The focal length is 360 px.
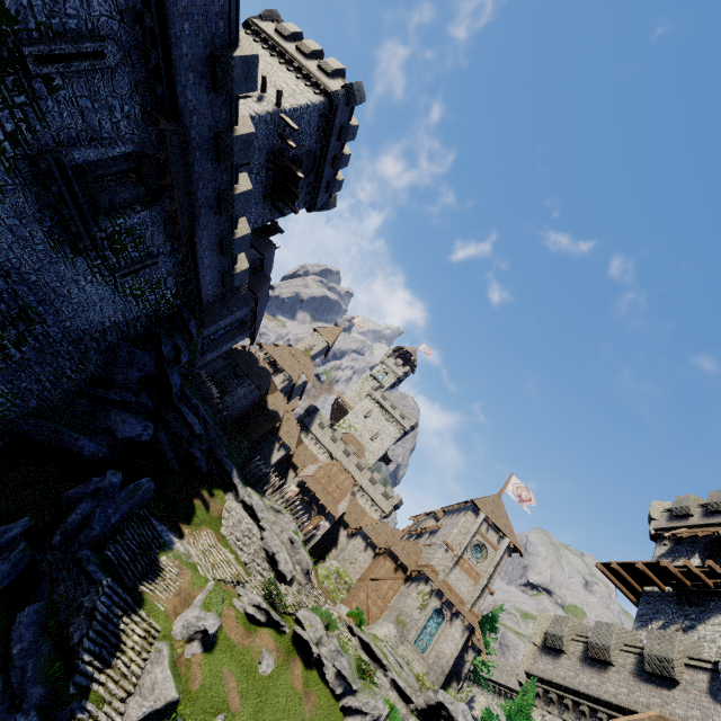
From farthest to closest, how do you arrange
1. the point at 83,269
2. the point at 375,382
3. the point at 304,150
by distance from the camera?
the point at 375,382, the point at 304,150, the point at 83,269

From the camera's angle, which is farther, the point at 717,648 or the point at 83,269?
the point at 717,648

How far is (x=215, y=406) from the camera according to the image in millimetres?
35469

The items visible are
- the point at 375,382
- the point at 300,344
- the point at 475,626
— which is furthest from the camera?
the point at 375,382

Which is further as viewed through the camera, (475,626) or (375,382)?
(375,382)

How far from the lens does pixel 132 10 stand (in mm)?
11125

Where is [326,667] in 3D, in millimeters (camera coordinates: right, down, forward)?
(-2115, 18894, 22188)

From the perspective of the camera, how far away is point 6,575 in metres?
15.2

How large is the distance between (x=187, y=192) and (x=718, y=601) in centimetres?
3732

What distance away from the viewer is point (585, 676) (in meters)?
17.8

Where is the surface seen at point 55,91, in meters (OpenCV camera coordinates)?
(-9.54, -8.41, 11.28)

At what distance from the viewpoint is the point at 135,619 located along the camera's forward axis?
16641mm

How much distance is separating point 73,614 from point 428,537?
3398cm

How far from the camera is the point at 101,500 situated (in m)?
19.2

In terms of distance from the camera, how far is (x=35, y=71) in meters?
10.5

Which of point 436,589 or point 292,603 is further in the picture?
point 436,589

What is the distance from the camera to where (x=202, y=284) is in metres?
22.7

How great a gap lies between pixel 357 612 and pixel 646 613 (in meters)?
21.6

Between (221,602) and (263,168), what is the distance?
95.4ft

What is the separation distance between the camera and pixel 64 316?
17.5 meters

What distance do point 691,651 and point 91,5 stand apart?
31757mm

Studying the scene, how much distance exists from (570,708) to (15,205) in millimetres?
31826

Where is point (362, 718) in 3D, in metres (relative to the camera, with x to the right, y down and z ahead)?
(0.10, 21.38, 21.55)
